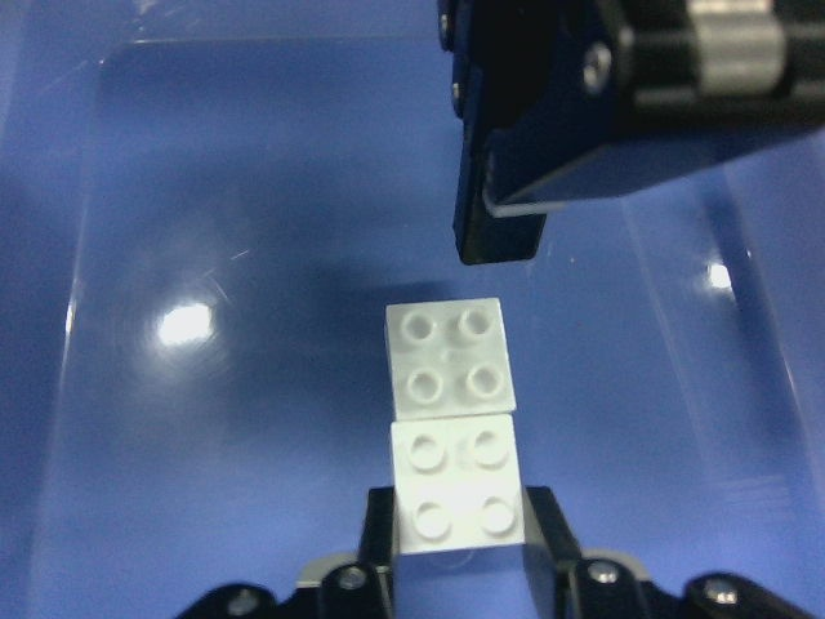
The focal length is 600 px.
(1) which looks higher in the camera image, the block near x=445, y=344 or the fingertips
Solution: the block near x=445, y=344
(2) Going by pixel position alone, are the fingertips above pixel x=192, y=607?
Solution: yes
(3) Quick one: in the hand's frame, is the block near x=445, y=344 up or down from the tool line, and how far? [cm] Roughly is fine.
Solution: up: 5 cm
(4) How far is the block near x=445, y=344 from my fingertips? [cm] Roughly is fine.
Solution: 5 cm
